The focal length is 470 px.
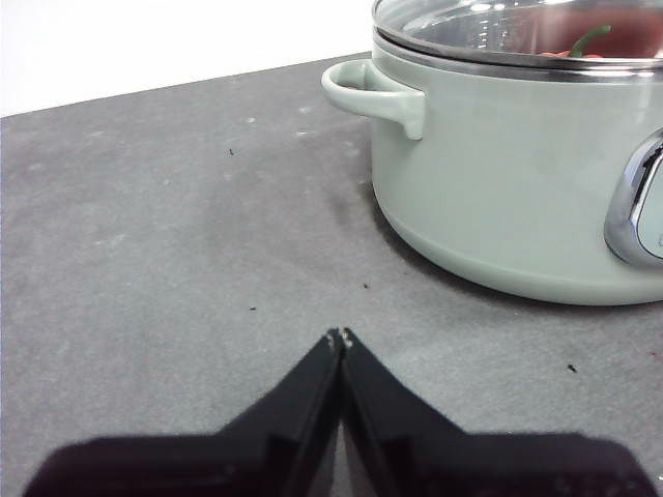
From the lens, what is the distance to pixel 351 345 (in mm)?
116

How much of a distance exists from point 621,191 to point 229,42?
0.64 m

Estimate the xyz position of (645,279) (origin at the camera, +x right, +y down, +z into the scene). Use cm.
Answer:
(14.6, 1.4, 22.5)

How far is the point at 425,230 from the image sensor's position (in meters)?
0.27

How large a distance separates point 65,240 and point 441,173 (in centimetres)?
30.9

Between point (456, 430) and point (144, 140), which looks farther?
point (144, 140)

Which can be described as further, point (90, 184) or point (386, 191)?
point (90, 184)

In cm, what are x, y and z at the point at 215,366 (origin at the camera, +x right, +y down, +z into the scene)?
(-6.9, 6.5, 26.3)

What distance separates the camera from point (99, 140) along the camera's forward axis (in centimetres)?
55.3

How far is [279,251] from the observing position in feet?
1.13

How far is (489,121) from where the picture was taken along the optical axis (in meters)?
0.21

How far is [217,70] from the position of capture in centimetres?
71.4

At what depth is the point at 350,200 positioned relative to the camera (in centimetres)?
38.9

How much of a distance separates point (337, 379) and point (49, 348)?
24.8 centimetres

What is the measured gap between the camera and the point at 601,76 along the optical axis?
7.13 inches

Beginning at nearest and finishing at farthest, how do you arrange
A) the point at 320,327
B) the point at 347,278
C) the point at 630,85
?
1. the point at 630,85
2. the point at 320,327
3. the point at 347,278

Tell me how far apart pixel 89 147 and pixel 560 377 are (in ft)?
1.73

